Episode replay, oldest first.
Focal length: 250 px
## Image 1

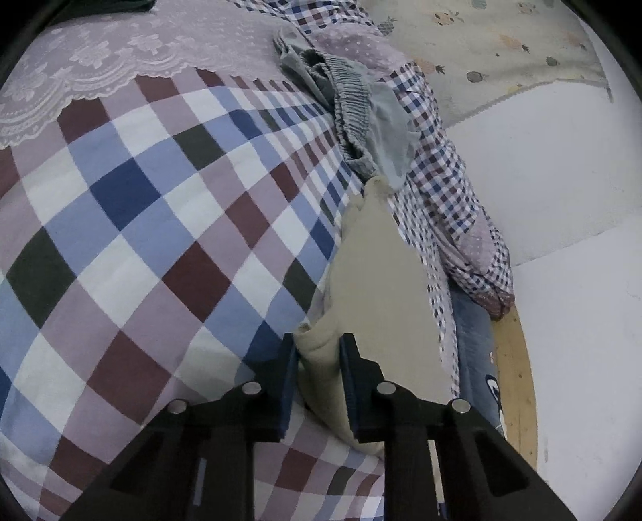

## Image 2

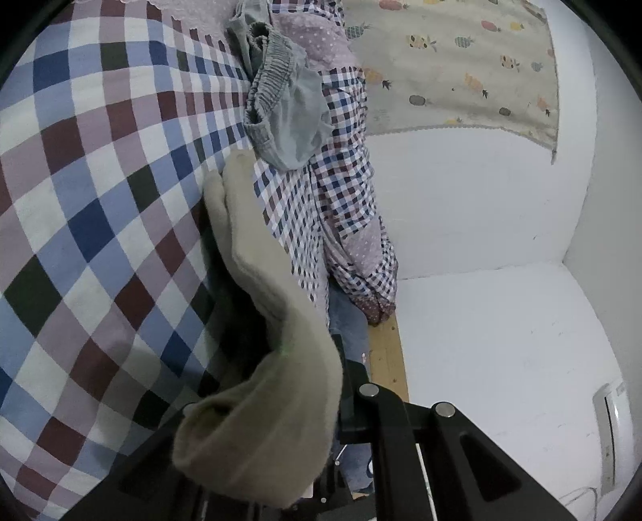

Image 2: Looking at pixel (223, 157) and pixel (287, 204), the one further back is pixel (287, 204).
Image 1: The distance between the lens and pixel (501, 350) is 102.4 centimetres.
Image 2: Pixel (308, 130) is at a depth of 48.1 centimetres.
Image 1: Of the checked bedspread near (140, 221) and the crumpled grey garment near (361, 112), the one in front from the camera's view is the checked bedspread.
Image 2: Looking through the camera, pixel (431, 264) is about 167.5 centimetres away.
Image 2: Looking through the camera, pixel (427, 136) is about 107.6 centimetres away.
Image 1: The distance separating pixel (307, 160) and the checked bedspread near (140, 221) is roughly 17.2 centimetres.
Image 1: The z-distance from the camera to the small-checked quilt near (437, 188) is 76.0 centimetres.
